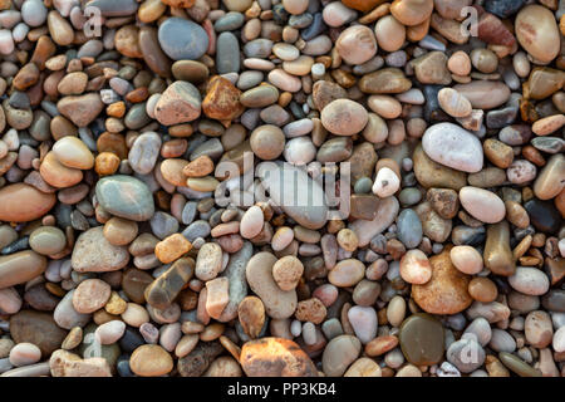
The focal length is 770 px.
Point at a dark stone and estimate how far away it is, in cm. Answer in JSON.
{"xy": [37, 331], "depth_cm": 49.6}
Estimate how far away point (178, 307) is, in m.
0.495
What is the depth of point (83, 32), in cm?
52.3
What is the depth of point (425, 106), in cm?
51.2
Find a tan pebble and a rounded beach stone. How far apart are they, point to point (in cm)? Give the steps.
Tan pebble: at (443, 288), depth: about 48.9 cm
Rounded beach stone: at (275, 358), depth: about 46.7 cm
Difference in the image plane: about 11.4 cm
Depth difference = 48.9 - 46.7 = 2.2 cm
Distance = sqrt(difference in the image plane^2 + depth difference^2) = sqrt(11.4^2 + 2.2^2) = 11.6 cm
